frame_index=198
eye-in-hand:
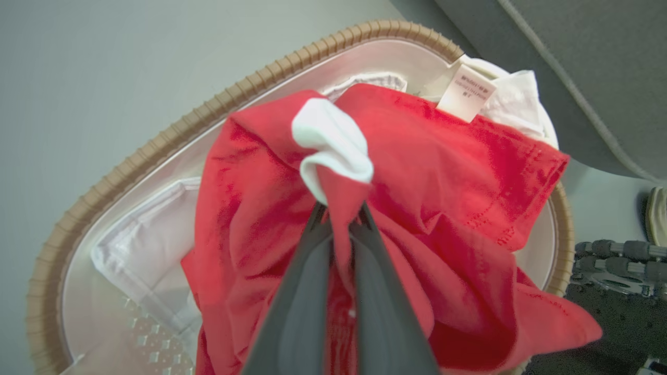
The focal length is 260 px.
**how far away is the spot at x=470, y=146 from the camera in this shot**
about 168 millimetres

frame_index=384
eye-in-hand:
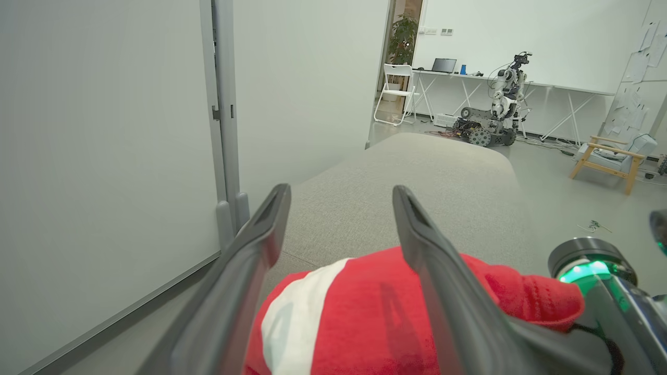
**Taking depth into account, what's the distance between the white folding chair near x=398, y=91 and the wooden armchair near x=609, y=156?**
about 2393 millimetres

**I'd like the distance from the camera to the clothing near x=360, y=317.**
about 109 millimetres

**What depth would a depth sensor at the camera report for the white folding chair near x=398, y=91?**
about 3621 millimetres

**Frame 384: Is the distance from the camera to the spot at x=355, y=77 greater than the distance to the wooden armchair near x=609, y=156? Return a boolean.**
false

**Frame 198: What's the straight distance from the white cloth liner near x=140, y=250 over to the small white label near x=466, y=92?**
about 223 millimetres

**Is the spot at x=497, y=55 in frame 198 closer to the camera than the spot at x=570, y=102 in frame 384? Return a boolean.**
true

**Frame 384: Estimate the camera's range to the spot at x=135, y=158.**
about 498 millimetres

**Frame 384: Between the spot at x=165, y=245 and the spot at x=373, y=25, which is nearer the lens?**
the spot at x=165, y=245

